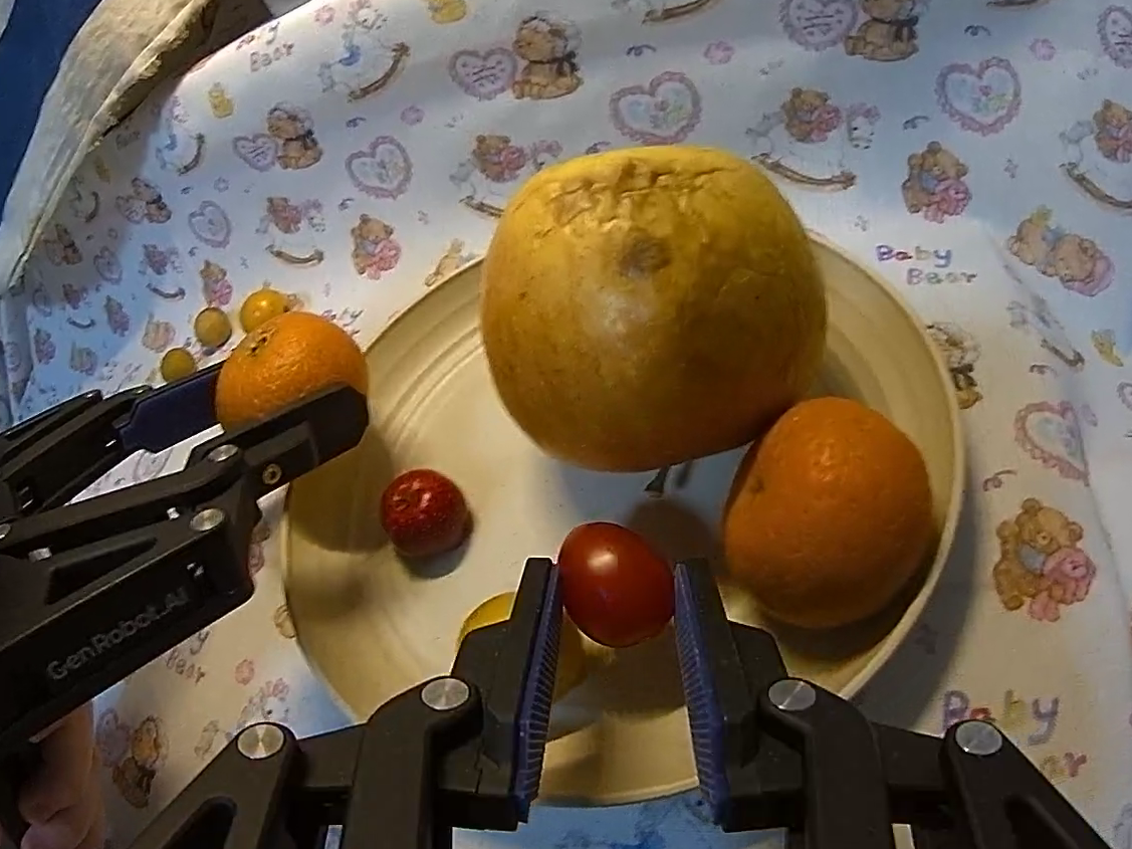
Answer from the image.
Q: The small red fruit at [425, 517] is smaller than the yellow fruit at [654, 290] in real life: true or false?
A: True.
Q: In a Ken Burns effect going from the cherry tomato at [615, 581] to the orange at [827, 512], does the view drift right or left?
A: Right.
Q: If the orange at [827, 512] were pulled directly toward the small red fruit at [425, 517], would it move to the left or right in the image?
A: Left.
Q: In pixel coordinates, is x of the cherry tomato at [615, 581] minus x of the small red fruit at [425, 517] positive or negative?
A: Positive.
Q: Taking the top-left corner as the origin, which would have the minimum y pixel coordinate, the small red fruit at [425, 517] or the yellow fruit at [654, 290]?
A: The yellow fruit.
